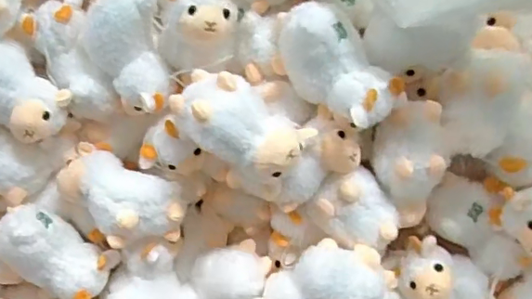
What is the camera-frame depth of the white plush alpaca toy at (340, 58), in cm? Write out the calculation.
Edges: (286, 12), (380, 121)
Physical span across the view ≈ 12.3 cm
Apparent span = sqrt((380 - 286)^2 + (121 - 12)^2) = 144 px
Focal length ≈ 520 px
Distance = focal length * physical span / apparent span = 520 * 12.3 / 144 = 44.4 cm
